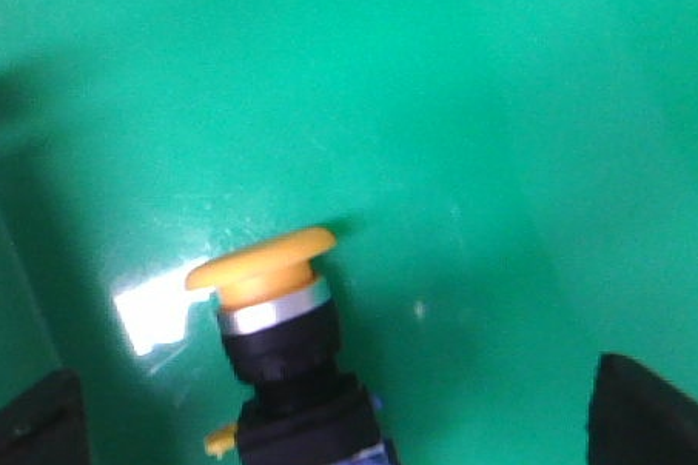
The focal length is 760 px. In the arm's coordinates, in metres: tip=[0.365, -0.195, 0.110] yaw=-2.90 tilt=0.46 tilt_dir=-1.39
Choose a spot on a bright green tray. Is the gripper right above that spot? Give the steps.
Bright green tray: at (543, 85)
Where the gripper would land: (341, 373)
Error right in the image: about 0.061 m
Error up in the image: about 0.079 m
Image right, in the arm's axes = (cos(yaw), sin(yaw)) = (cos(-2.90), sin(-2.90)) = (-0.971, -0.239)
Image up, in the arm's axes = (-sin(yaw), cos(yaw)) = (0.239, -0.971)
Move = error right * image right + error up * image up = 0.061 * (-0.971, -0.239) + 0.079 * (0.239, -0.971) = (-0.040, -0.091) m
New position = tip + move = (0.365, -0.195) + (-0.040, -0.091) = (0.325, -0.286) m
Length of the move = sqrt((-0.040)^2 + (-0.091)^2) = 0.099 m
Lined up (within 0.02 m)? 0.099 >= 0.02, so no
